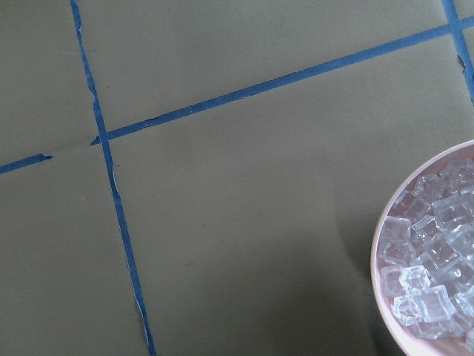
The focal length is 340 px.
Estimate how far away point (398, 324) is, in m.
0.29
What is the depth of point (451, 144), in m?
0.34
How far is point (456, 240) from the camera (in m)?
0.29
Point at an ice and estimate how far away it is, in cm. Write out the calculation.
Location: (433, 303)
Edges: (427, 290), (441, 320)
Size in pixels = √((441 - 427)² + (320 - 290)²) = 33 px
Real size ≈ 2.7 cm
Distance = focal length × real size / size in pixels = 340 × 2.7 / 33 = 27.8 cm
